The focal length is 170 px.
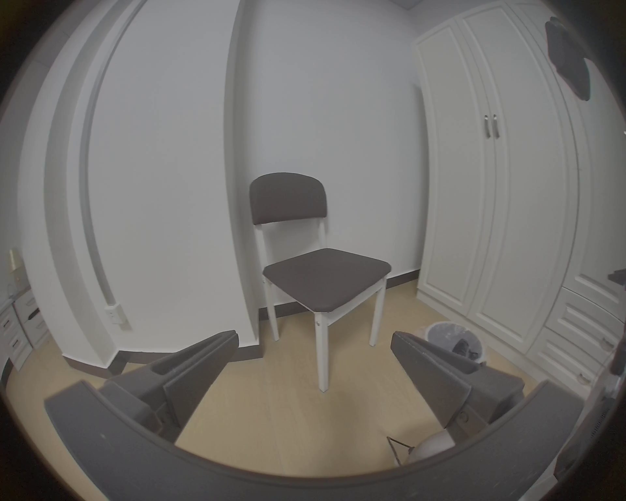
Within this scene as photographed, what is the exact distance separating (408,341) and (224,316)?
70.6 cm

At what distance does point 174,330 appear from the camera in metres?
0.562

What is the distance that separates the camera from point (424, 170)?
1.059 metres

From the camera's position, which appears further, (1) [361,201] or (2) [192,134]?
(1) [361,201]

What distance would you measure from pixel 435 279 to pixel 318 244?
0.770m

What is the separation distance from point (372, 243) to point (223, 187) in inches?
36.22

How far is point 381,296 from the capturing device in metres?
0.662

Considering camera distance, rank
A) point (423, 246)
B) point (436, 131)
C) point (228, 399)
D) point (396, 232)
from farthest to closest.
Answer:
point (423, 246)
point (396, 232)
point (436, 131)
point (228, 399)

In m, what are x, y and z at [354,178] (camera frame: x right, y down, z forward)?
(0.240, -0.426, 0.917)

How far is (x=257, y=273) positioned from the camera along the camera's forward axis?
893mm

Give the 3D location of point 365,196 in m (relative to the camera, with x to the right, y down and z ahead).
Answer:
(0.317, -0.334, 0.973)

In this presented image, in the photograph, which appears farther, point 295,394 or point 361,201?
point 361,201

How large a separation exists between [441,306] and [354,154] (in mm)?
1066

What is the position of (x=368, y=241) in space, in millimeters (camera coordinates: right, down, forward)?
(365, -69, 1072)

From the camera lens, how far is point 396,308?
1.010 metres

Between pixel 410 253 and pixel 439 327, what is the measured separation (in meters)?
0.828

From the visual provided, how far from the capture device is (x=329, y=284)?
1.629 feet

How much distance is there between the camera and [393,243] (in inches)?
45.21

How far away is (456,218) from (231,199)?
1.084m

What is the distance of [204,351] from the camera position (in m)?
0.064

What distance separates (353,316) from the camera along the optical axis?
991 millimetres

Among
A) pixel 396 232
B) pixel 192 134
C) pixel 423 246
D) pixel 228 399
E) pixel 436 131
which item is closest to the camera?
pixel 192 134
